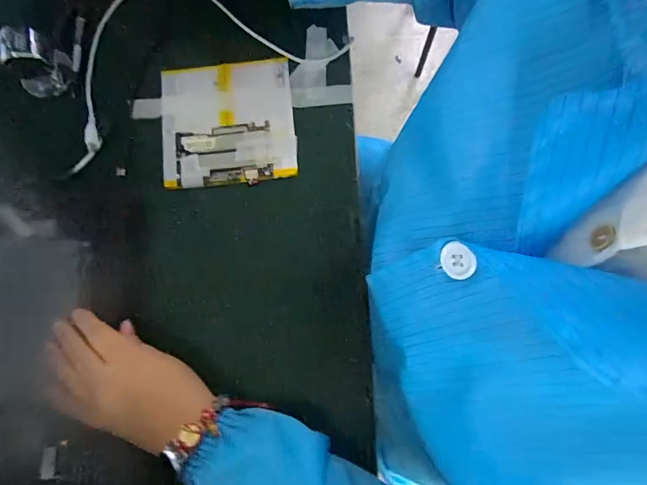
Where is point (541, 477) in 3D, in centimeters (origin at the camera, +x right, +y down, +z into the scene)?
(9.5, 10.3, 17.6)

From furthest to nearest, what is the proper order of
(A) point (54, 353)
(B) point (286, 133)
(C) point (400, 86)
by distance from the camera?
(C) point (400, 86)
(B) point (286, 133)
(A) point (54, 353)

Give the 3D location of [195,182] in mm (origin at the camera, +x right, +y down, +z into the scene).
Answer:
(-123, -57, 359)

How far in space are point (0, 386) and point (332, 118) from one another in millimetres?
383

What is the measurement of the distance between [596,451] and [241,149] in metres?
0.32

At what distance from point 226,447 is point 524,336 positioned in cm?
20.2

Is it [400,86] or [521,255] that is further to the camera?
[400,86]

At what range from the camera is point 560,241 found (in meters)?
0.18

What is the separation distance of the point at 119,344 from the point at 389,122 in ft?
3.64

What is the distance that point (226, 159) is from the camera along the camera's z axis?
1.184 ft

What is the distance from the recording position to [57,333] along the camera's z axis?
30.4cm

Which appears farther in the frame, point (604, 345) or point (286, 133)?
point (286, 133)

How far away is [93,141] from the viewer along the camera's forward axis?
14.21 inches

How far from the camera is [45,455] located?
11.52 inches

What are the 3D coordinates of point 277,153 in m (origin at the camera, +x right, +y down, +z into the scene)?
(-0.045, -0.085, 0.364)

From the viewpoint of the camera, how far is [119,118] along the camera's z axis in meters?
0.37

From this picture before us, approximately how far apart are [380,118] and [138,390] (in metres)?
1.13

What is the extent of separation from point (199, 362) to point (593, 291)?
0.30 meters

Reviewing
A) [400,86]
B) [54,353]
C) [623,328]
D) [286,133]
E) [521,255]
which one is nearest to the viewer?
[623,328]

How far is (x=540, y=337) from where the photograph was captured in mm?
174

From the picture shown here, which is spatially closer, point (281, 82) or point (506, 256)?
point (506, 256)

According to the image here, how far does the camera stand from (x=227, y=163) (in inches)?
14.15

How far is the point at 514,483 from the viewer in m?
0.19
